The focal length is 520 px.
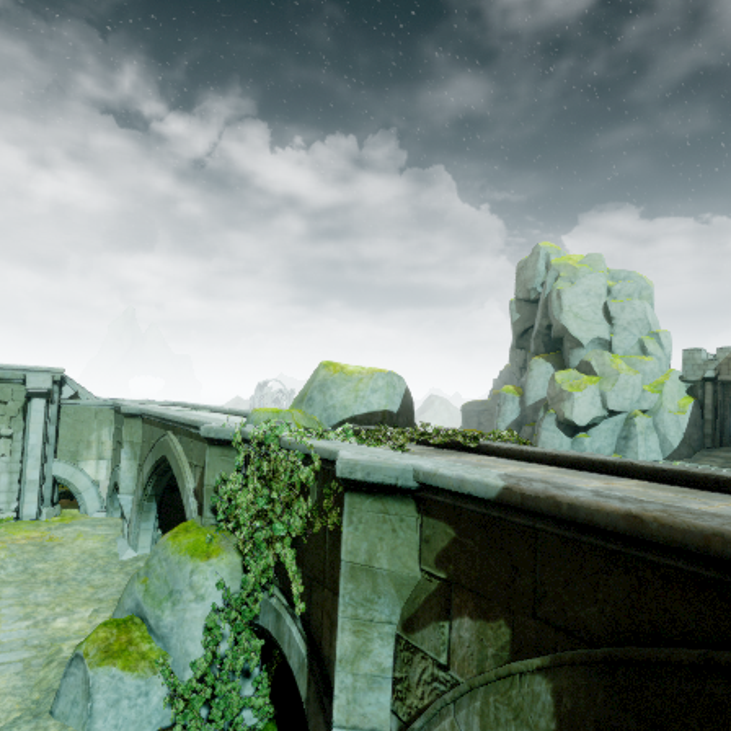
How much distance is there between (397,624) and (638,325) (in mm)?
39784

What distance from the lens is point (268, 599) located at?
27.0ft

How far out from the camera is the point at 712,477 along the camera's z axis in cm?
650

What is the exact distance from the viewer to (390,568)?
575cm

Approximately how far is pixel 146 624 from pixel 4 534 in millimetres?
13003

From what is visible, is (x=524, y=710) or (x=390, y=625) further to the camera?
(x=390, y=625)

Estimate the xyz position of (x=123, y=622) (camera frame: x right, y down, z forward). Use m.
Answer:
(-4.25, 4.52, 8.82)

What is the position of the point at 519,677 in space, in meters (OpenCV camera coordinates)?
(1.28, 2.63, 4.38)

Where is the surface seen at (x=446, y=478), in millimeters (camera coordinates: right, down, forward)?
(793, 1144, 5212)

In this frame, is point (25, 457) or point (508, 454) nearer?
point (508, 454)

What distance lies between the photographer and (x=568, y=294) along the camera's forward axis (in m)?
41.9

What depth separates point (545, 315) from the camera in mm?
44125

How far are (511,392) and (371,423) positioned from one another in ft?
109

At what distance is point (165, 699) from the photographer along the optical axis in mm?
8141

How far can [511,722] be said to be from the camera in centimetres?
435

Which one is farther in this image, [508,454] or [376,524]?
[508,454]

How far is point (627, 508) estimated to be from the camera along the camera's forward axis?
3.79 m

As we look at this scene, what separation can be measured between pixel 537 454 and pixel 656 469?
1.83m

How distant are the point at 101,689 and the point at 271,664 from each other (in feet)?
8.76

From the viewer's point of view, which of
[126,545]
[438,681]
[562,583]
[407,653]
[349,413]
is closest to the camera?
[562,583]

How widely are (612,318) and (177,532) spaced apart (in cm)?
3810

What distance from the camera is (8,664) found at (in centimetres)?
997

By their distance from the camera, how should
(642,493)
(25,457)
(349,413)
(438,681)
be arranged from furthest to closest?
(25,457), (349,413), (642,493), (438,681)
